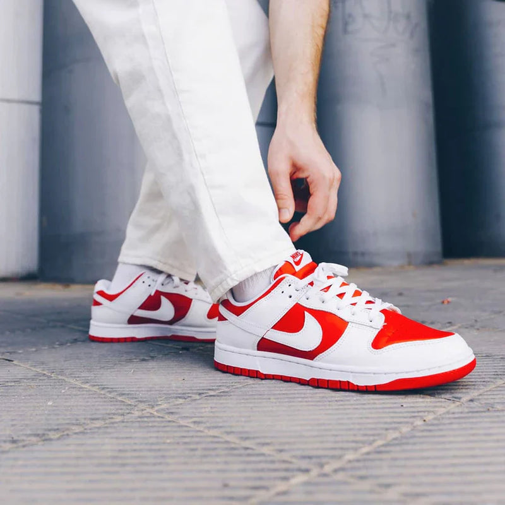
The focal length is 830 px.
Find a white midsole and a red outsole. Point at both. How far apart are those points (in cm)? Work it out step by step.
White midsole: pixel (320, 368), depth ~ 90.0 cm
Red outsole: pixel (352, 386), depth ~ 87.7 cm
Offset in the image plane ~ 3.6 cm
Depth offset = 90.0 - 87.7 = 2.3 cm
Straight-line distance = sqrt(offset in the image plane**2 + depth offset**2) = sqrt(3.6**2 + 2.3**2) = 4.3 cm
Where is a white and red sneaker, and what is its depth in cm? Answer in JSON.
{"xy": [332, 336], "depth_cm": 90.5}
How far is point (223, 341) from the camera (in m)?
0.971
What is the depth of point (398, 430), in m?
0.756
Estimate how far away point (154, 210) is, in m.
1.186
